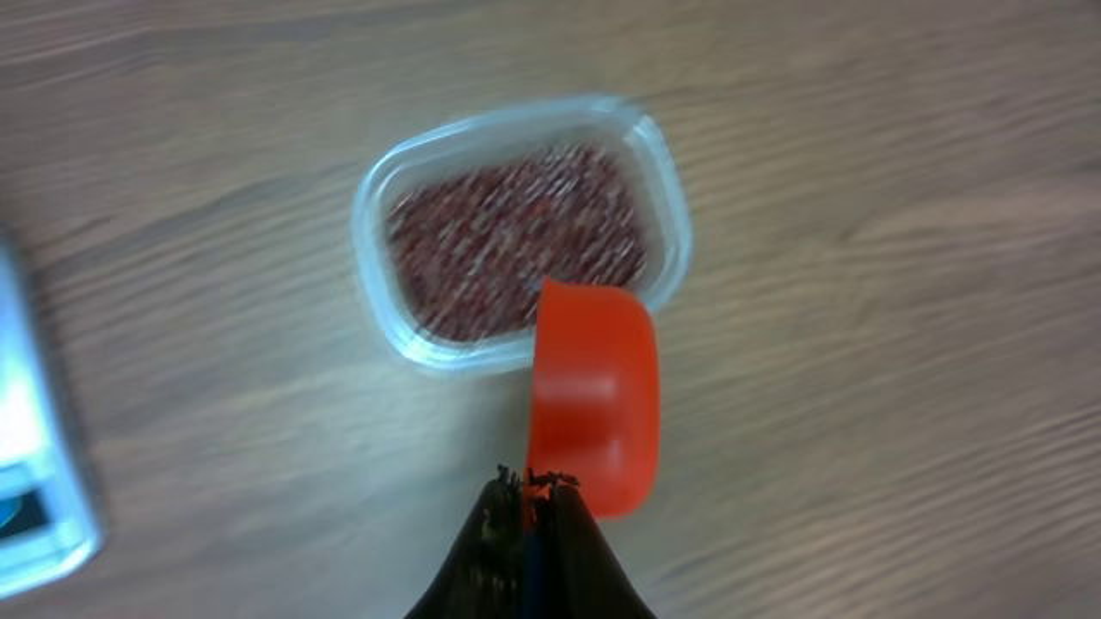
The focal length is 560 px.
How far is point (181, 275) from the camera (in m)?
0.315
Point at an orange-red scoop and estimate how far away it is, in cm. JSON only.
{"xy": [597, 389], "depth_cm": 12.5}
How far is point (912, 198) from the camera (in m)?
0.379
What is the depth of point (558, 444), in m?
0.124
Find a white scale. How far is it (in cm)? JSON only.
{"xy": [52, 539], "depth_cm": 28.2}
